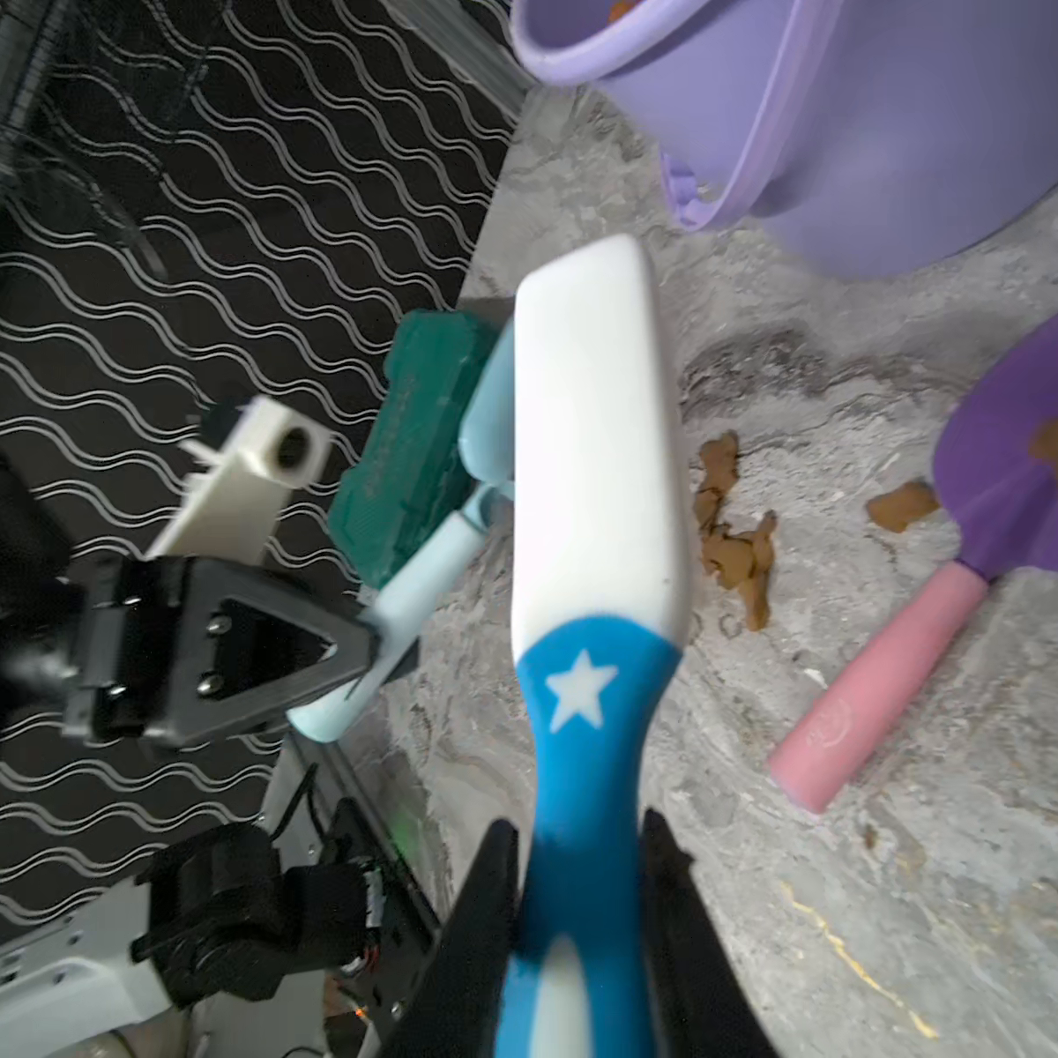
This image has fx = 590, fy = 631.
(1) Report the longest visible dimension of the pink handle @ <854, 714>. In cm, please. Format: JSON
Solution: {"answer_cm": 10.2}
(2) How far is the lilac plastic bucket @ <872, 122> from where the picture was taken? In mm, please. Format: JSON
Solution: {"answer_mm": 197}
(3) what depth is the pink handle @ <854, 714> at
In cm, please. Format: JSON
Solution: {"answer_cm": 21.6}
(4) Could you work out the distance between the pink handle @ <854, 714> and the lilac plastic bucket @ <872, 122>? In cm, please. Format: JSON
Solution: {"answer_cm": 19.1}
